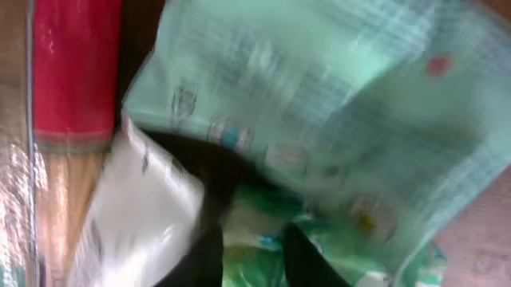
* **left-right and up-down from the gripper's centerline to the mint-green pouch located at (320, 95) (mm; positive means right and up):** (+19, +53)
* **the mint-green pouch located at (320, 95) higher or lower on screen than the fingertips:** higher
